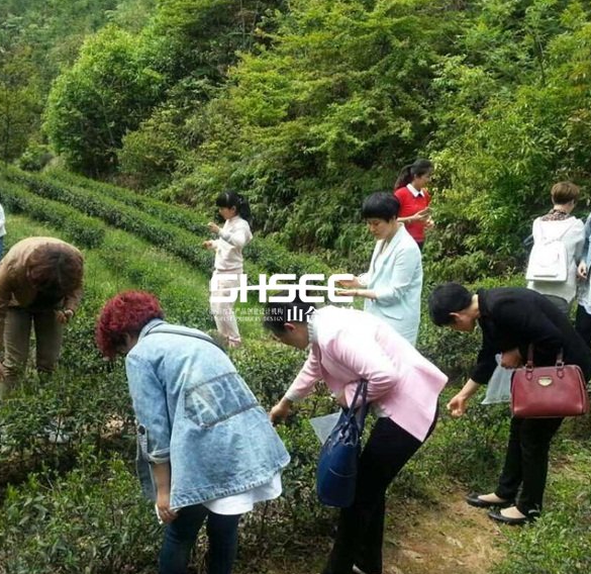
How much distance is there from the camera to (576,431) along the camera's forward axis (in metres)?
4.86

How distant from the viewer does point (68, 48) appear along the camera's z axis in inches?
373

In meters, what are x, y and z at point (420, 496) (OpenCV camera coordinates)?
(0.66, 1.11, 3.83)

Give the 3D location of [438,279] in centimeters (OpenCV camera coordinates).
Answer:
(169, -9, 859)

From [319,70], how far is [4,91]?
4.88 meters

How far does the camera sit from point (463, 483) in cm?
407

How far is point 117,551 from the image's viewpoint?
2705 mm

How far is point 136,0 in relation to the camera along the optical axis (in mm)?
9532

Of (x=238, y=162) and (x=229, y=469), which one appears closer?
(x=229, y=469)

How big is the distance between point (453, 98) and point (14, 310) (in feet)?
24.0

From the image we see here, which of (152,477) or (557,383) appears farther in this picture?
(557,383)

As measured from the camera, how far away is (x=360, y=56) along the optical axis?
380 inches

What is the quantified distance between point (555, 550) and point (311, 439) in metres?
1.24

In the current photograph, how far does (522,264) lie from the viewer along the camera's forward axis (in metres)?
7.99

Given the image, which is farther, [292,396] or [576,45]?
[576,45]

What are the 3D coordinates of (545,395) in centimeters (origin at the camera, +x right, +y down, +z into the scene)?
(109, 47, 317)

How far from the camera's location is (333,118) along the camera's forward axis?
9.35m

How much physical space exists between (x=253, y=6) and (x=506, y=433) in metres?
7.18

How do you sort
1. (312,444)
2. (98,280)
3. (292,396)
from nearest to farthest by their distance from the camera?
(292,396) < (312,444) < (98,280)

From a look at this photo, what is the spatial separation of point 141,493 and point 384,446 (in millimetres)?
981

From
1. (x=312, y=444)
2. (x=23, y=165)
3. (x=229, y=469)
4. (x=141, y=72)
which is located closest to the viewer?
(x=229, y=469)

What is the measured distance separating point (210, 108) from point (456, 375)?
507cm

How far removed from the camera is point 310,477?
3295mm
